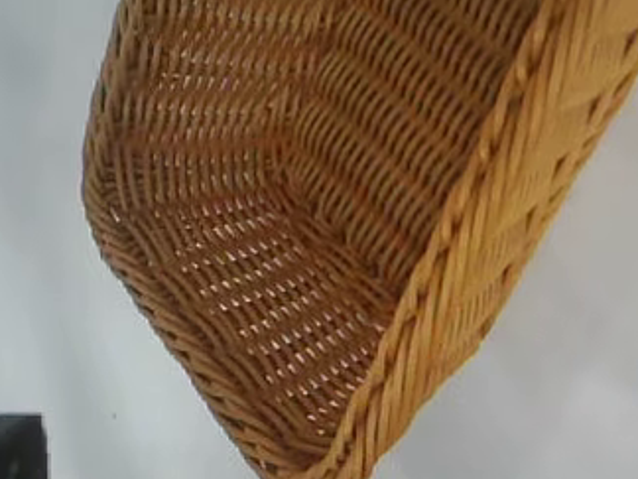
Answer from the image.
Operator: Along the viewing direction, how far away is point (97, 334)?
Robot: Approx. 606mm.
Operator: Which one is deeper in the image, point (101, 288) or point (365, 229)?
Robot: Point (101, 288).
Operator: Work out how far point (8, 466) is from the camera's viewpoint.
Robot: Approx. 112mm.
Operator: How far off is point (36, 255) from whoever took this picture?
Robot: Approx. 654mm.
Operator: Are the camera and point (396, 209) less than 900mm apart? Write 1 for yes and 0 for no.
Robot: 1
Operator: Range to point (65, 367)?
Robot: Approx. 640mm.
